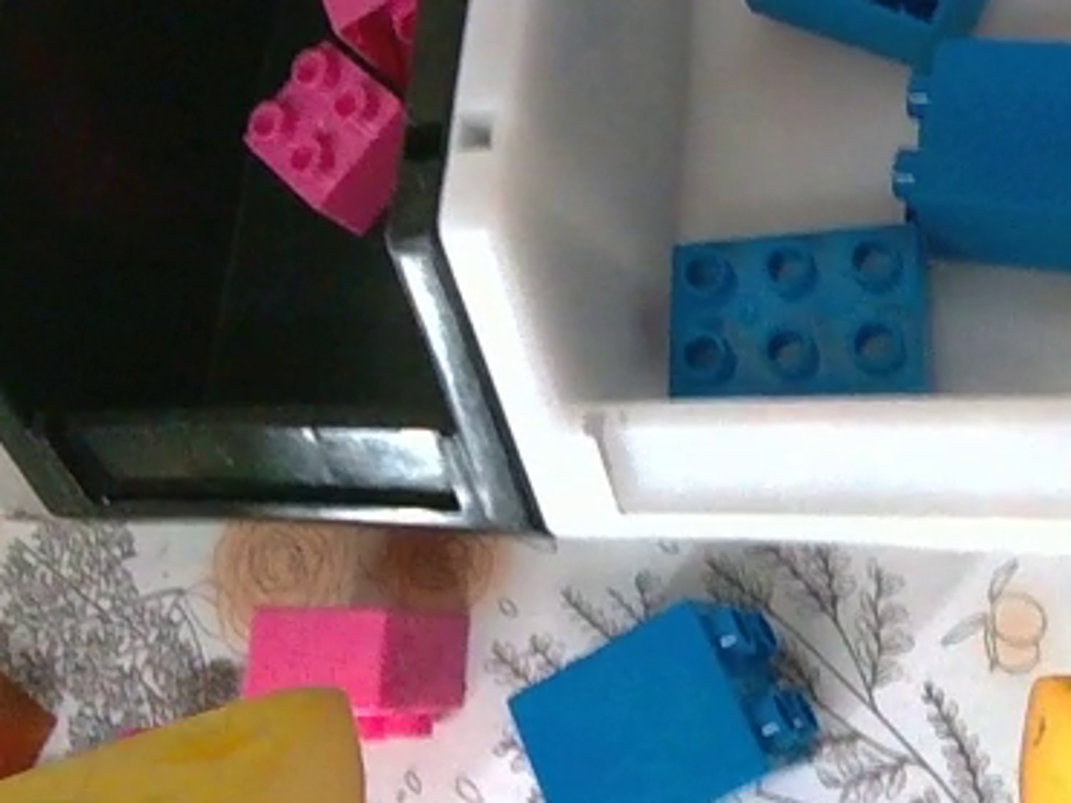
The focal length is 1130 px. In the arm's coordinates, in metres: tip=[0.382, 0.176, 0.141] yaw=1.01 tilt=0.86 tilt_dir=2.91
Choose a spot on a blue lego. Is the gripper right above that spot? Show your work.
Blue lego: pixel (656, 732)
Where the gripper would land: (926, 735)
Gap right in the picture ≈ -0.039 m
Gap up in the picture ≈ 0.002 m
Picture right, in the arm's axes = (cos(yaw), sin(yaw)) = (cos(1.01), sin(1.01)) = (0.532, 0.847)
Picture up, in the arm's axes = (-sin(yaw), cos(yaw)) = (-0.847, 0.532)
Move = gap right · picture right + gap up · picture up = -0.039 · (0.532, 0.847) + 0.002 · (-0.847, 0.532) = (-0.022, -0.032) m
New position = tip + move = (0.382, 0.176) + (-0.022, -0.032) = (0.360, 0.144) m
Distance to move = √((-0.022)² + (-0.032)²) = 0.039 m
Lined up (within 0.02 m)? 0.039 ≥ 0.02, so no
